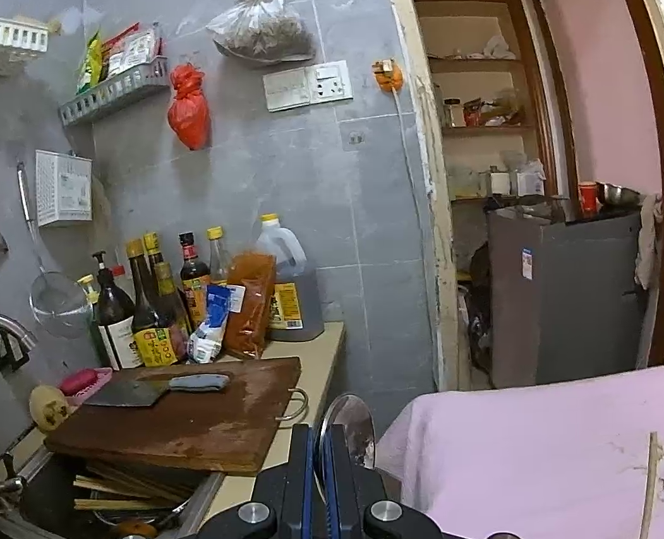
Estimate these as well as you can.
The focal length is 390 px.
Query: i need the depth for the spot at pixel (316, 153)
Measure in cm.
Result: I'd say 75.4 cm.
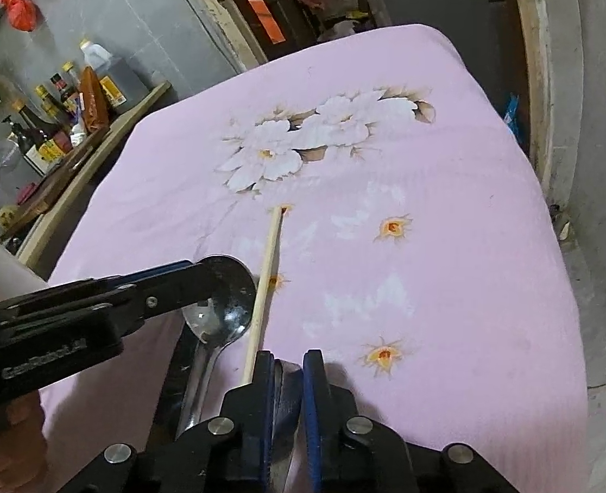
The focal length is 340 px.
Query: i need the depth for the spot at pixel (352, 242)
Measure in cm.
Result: I'd say 16.5 cm.
